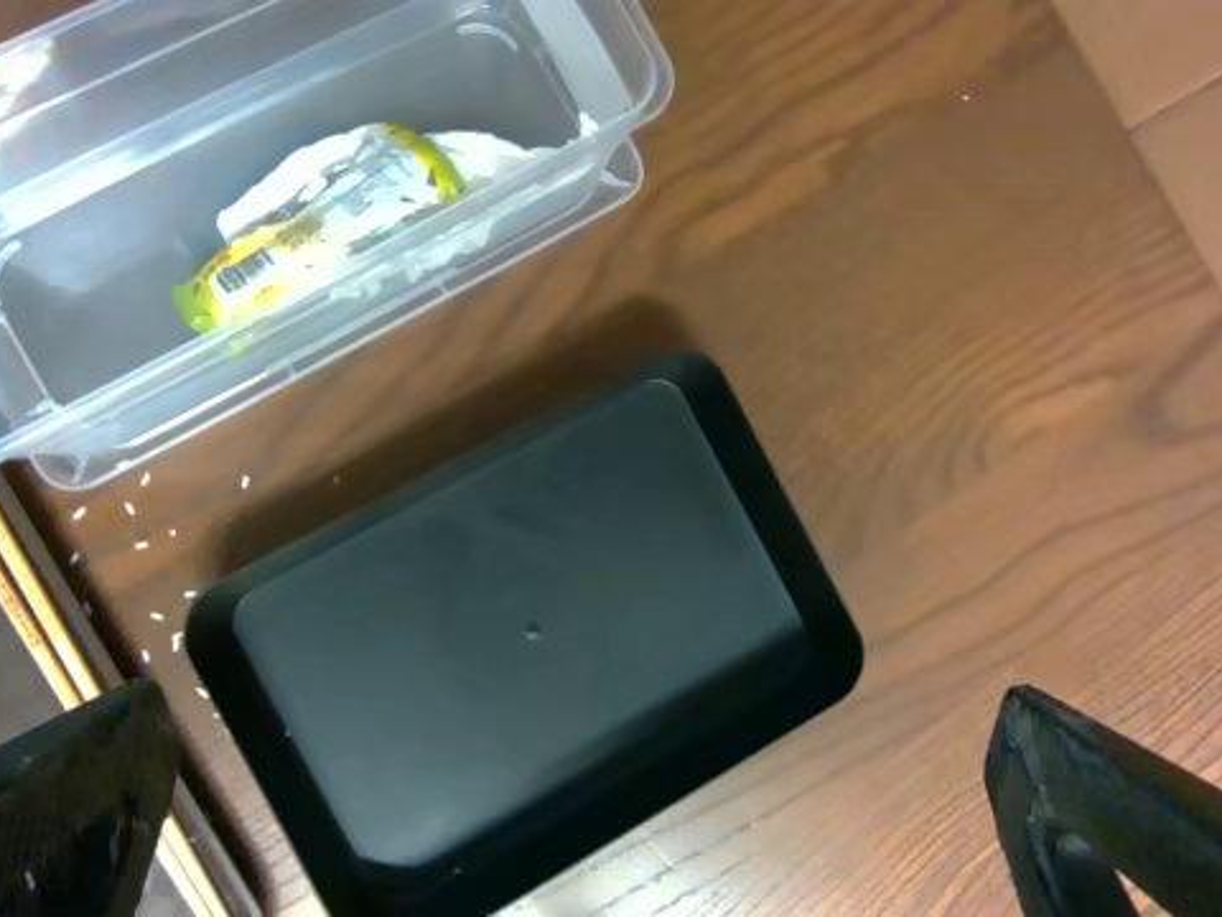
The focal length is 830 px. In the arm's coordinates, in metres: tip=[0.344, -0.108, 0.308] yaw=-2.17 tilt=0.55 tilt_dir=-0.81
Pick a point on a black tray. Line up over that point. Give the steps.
Black tray: pixel (518, 650)
Spot straight below the gripper: (489, 595)
Gap right in the picture ≈ 0.015 m
Gap up in the picture ≈ -0.027 m
Picture right, in the arm's axes = (cos(yaw), sin(yaw)) = (cos(-2.17), sin(-2.17)) = (-0.564, -0.826)
Picture up, in the arm's axes = (-sin(yaw), cos(yaw)) = (0.826, -0.564)
Move = gap right * picture right + gap up * picture up = 0.015 * (-0.564, -0.826) + (-0.027) * (0.826, -0.564) = (-0.031, 0.003) m
Target = tip + move = (0.344, -0.108) + (-0.031, 0.003) = (0.313, -0.105) m
Distance to move = sqrt((-0.031)^2 + 0.003^2) = 0.031 m
Lined up to begin with (within 0.02 m)? 0.031 >= 0.02, so no
